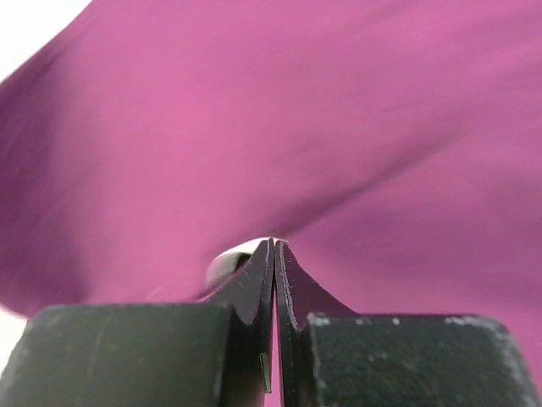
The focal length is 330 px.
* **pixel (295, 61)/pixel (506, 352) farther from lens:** pixel (295, 61)
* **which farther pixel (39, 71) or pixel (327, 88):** pixel (39, 71)
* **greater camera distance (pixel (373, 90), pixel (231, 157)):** pixel (231, 157)
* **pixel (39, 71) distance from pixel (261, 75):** 7.8 inches
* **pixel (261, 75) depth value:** 8.3 inches
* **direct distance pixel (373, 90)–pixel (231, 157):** 4.0 inches
